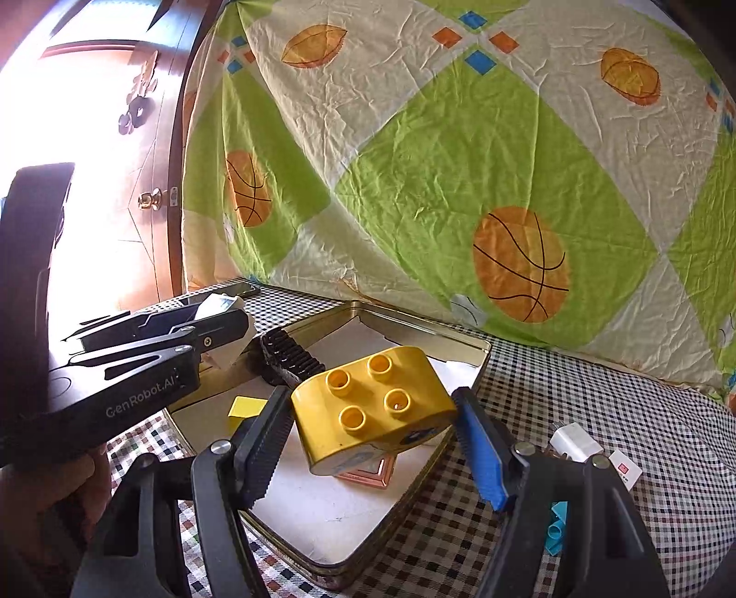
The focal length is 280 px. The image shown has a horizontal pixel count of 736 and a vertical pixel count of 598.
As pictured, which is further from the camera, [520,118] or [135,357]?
[520,118]

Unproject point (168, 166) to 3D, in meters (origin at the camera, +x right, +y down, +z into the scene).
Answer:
(-0.529, -0.391, 0.515)

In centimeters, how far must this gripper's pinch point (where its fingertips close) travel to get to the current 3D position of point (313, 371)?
13.0

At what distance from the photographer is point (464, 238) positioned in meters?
0.37

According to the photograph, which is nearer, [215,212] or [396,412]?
[396,412]

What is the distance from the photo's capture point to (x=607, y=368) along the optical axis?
1.118 ft

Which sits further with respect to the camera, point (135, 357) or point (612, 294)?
point (612, 294)

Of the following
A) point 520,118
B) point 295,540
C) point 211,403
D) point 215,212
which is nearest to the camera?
point 295,540

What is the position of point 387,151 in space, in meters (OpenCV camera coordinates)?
(0.024, -0.245, 0.369)

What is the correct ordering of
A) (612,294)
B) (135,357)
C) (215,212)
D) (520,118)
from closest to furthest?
(135,357) < (520,118) < (612,294) < (215,212)

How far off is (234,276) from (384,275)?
0.37 meters

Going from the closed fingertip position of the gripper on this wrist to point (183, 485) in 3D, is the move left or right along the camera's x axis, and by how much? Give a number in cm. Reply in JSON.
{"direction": "left", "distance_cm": 5.4}

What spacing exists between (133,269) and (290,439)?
3.153 feet

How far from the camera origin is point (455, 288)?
0.41 meters

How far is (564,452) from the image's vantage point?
18.8cm

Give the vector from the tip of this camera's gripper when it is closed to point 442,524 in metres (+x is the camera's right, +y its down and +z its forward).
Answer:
(0.046, 0.102, 0.017)

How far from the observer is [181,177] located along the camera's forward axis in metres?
0.56

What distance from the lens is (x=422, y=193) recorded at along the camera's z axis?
37.3 centimetres

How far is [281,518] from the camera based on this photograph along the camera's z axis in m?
0.14

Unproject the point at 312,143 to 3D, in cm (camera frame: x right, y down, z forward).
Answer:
(-10.1, -29.5, 41.0)

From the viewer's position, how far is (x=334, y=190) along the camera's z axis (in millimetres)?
439

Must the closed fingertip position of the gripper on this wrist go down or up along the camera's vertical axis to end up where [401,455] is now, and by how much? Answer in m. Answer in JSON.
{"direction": "down", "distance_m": 0.072}

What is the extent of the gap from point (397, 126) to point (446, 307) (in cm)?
29.4

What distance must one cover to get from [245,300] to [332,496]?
41.5 cm

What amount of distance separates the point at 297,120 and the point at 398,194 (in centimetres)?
23.7

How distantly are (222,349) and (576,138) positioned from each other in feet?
1.54

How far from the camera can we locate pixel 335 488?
0.538 ft
